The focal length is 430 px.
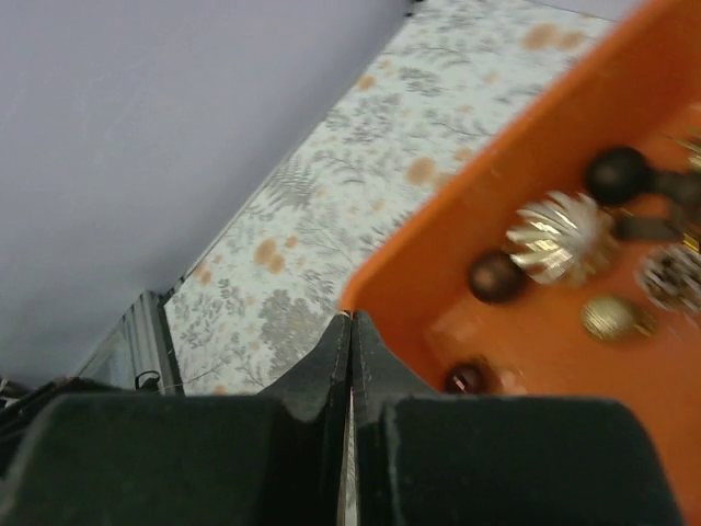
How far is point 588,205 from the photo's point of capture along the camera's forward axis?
1.022 feet

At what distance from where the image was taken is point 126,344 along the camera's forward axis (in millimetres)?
794

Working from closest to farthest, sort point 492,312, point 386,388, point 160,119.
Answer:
point 386,388 → point 492,312 → point 160,119

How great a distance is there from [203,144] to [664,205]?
64.6 cm

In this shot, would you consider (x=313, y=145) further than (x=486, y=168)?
Yes

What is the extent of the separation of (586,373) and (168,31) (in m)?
0.662

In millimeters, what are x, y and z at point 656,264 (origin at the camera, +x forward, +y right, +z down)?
(298, 212, -2)

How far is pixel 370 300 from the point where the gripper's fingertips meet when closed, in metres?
0.224

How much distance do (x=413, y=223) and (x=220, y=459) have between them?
0.333 m

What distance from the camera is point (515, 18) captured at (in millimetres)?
525

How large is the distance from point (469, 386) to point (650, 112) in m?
0.270

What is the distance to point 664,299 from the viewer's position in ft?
0.971

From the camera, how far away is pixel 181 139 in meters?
0.694

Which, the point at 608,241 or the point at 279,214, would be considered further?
the point at 279,214

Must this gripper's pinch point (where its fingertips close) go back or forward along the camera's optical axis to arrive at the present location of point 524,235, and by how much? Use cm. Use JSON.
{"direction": "forward", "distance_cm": 18.8}

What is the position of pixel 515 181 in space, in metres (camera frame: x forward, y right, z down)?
(0.352, 0.132, -0.071)

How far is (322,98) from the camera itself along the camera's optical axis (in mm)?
759

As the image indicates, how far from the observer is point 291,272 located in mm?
591

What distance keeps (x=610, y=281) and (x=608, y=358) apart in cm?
6.2

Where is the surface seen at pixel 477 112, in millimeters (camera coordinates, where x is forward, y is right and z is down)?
(504, 144, -183)

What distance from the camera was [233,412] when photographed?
33mm

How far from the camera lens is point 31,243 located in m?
0.688

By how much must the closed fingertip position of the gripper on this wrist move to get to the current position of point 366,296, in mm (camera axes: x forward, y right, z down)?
(220, 12, 5)

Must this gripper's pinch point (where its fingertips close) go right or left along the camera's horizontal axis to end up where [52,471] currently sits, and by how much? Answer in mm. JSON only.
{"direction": "left", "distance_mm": 20}

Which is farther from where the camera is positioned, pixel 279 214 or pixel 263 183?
pixel 263 183

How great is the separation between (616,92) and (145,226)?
0.719 metres

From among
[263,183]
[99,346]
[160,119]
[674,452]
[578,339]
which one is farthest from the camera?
[99,346]
